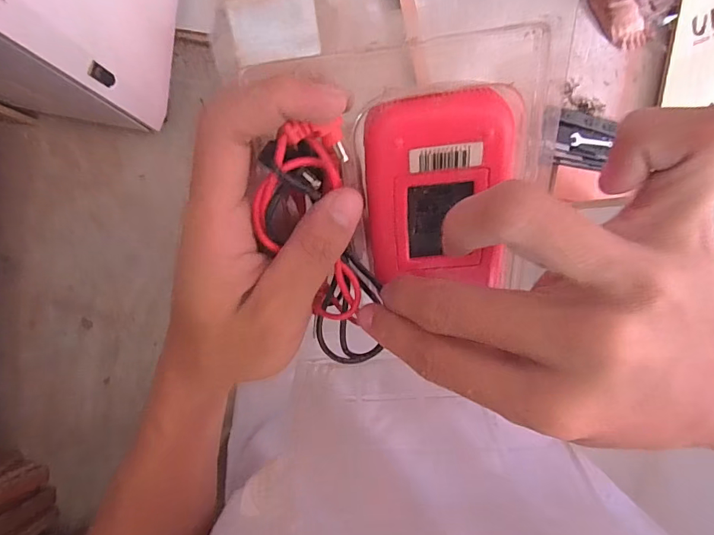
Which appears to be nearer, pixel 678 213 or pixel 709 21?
pixel 678 213

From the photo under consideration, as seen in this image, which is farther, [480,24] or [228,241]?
[480,24]

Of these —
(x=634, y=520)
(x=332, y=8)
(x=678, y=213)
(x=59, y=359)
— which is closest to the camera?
(x=678, y=213)

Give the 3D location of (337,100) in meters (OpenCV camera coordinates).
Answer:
(-0.007, -0.058, 0.153)

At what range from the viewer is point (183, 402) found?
21.9cm

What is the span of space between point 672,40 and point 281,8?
1.786 metres

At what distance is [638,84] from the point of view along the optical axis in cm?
148.4

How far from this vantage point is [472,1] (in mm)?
1411

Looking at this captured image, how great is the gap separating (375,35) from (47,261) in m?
1.230

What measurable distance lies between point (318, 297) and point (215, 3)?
1.242m

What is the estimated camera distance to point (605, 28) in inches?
55.85

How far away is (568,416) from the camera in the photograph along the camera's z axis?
0.131 meters

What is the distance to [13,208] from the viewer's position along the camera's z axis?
123.0 cm

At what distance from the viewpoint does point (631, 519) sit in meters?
0.255

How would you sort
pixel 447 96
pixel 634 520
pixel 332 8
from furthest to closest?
1. pixel 332 8
2. pixel 634 520
3. pixel 447 96

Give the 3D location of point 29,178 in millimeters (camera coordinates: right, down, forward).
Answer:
(-969, -261, 1243)

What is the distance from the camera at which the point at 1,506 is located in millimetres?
1188

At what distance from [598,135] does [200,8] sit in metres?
1.257

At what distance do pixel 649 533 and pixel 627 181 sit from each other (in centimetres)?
23.8

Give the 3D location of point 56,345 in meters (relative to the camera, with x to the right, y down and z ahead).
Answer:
(-1.013, 0.265, 1.383)

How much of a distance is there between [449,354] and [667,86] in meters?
1.761

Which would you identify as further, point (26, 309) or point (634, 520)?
point (26, 309)

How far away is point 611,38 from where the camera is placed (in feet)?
4.722
